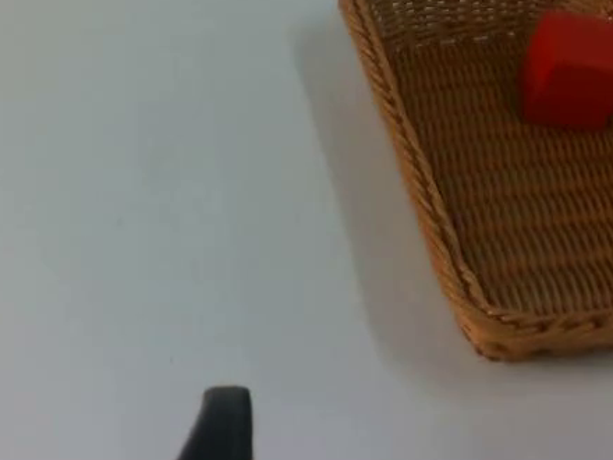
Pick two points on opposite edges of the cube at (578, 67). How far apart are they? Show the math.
Physical size ≈ 7.2 cm
Endpoints: (569, 128), (587, 13)
Size in pixels = √((587 − 569)² + (128 − 13)²) = 116 px
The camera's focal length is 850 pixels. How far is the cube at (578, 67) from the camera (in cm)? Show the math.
Distance = focal length × physical size / size in pixels = 850 × 7.2 / 116 = 52.8 cm
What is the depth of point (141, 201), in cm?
53.9
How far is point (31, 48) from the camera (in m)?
0.645
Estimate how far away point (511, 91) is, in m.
0.581
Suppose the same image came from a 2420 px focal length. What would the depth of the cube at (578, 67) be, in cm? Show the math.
Distance = focal length × physical size / size in pixels = 2420 × 7.2 / 116 = 150.2 cm
